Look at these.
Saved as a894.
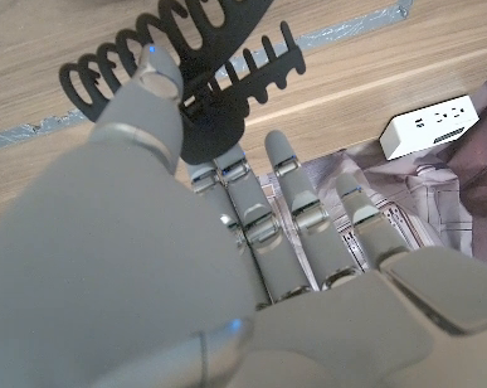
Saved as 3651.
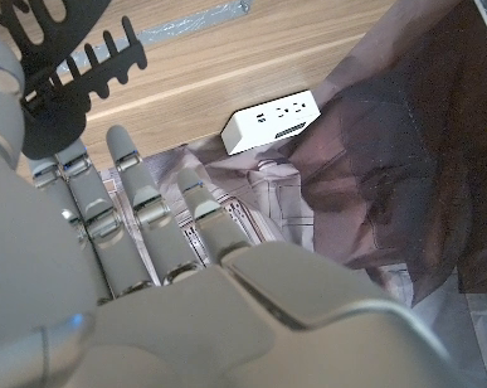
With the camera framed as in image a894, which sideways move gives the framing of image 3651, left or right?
Right
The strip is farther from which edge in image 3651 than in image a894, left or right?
Right
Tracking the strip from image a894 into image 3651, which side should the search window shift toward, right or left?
Left
